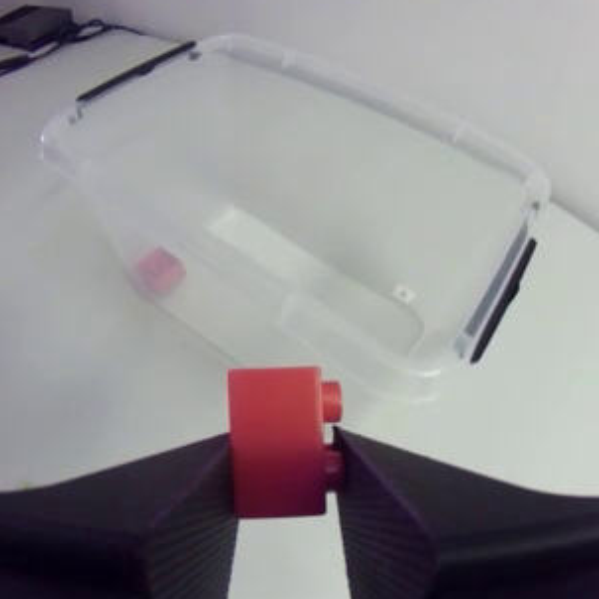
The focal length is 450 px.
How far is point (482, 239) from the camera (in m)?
0.30
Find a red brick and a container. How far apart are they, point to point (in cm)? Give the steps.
Red brick: pixel (280, 443), depth ≈ 9.5 cm
Container: pixel (296, 207), depth ≈ 39.6 cm
Difference in the image plane ≈ 12.9 cm
Depth difference = 39.6 − 9.5 = 30.1 cm
Straight-line distance = √(difference in the image plane² + depth difference²) = √(12.9² + 30.1²) = 32.7 cm
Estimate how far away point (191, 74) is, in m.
0.31
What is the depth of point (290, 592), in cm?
26.7
